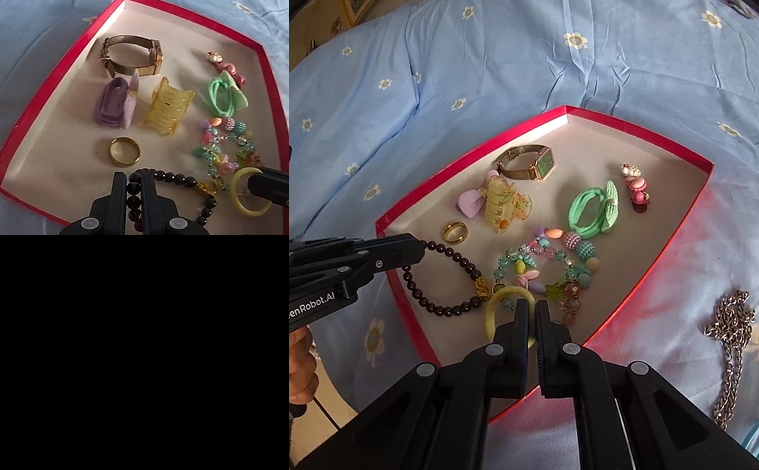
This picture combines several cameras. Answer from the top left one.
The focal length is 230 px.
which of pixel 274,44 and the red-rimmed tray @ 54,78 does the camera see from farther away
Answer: Pixel 274,44
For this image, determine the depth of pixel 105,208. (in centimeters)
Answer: About 8.8 centimeters
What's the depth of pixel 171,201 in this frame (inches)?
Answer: About 3.7 inches
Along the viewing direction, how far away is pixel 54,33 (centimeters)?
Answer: About 22.7 centimeters
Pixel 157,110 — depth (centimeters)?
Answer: About 17.1 centimeters
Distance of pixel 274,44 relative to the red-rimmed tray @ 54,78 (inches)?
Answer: About 13.1 inches
